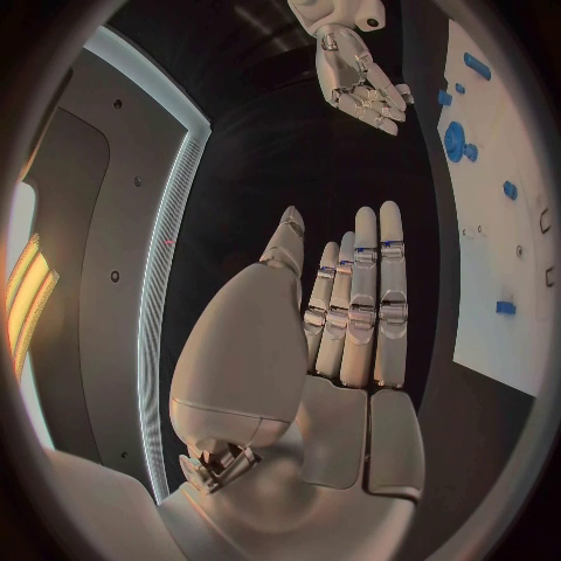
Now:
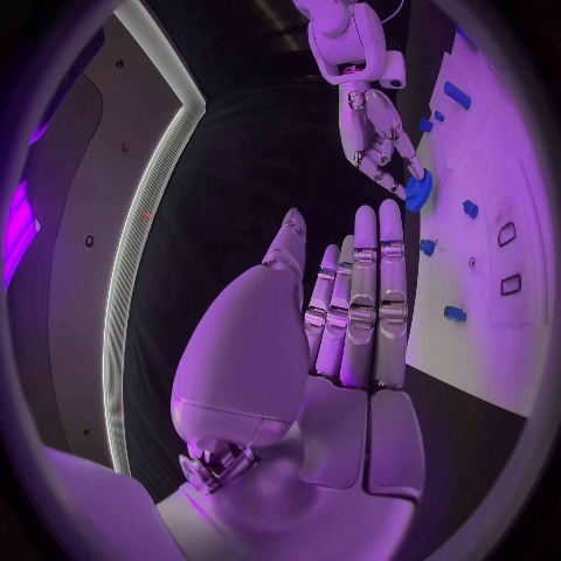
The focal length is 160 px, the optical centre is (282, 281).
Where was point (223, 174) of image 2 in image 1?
[239, 189]
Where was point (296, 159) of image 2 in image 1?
[310, 159]
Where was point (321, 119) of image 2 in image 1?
[329, 113]
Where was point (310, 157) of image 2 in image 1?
[324, 154]
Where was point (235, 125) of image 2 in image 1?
[243, 138]
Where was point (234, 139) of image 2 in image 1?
[244, 153]
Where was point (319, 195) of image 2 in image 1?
[340, 192]
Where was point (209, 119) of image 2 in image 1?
[216, 139]
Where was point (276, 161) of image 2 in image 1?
[290, 166]
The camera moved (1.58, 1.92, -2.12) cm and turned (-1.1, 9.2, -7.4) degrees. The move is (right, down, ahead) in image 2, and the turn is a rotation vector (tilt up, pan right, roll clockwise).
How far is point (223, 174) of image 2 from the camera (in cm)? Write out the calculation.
Same point in image 1: (239, 189)
Lens distortion: too large to triangulate
Depth: about 80.5 cm
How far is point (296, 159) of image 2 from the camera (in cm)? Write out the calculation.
Same point in image 1: (310, 159)
Lens distortion: too large to triangulate
Depth: about 68.5 cm
